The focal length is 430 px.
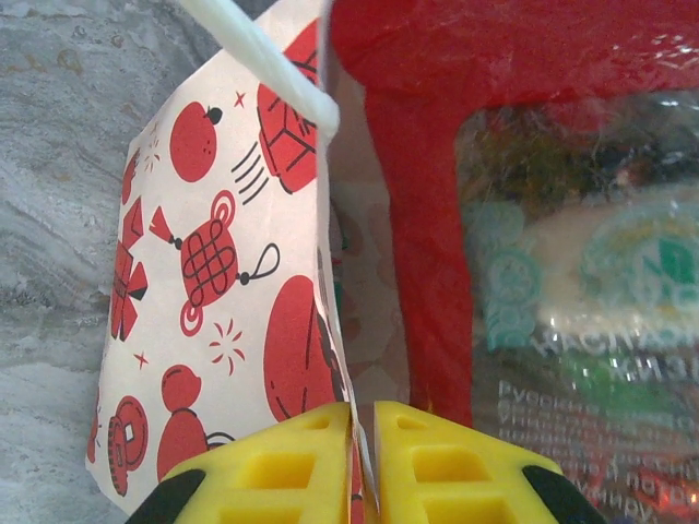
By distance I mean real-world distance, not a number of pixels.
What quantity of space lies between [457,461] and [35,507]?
28.8cm

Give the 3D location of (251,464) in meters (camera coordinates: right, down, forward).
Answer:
(-0.016, 0.032, 0.067)

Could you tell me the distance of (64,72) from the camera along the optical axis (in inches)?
10.52

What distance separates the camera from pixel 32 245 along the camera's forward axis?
252 millimetres

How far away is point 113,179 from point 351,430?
0.875ft

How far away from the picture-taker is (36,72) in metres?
0.26

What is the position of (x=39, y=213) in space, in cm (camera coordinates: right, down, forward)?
(-19.0, -3.0, 25.5)

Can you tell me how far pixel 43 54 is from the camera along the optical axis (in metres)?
0.26

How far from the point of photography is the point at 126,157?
28.3 centimetres

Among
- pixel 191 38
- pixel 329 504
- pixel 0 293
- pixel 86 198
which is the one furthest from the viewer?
pixel 191 38

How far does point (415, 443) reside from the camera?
7.0 cm

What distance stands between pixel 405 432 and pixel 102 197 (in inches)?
10.80

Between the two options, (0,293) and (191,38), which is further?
(191,38)

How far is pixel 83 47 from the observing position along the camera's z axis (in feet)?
0.90

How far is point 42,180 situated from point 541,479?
0.30 meters

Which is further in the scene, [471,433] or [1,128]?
[1,128]

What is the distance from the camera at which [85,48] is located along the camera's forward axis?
275 millimetres

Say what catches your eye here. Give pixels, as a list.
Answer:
- small white paper bag [220, 274]
- white cord handle [263, 56]
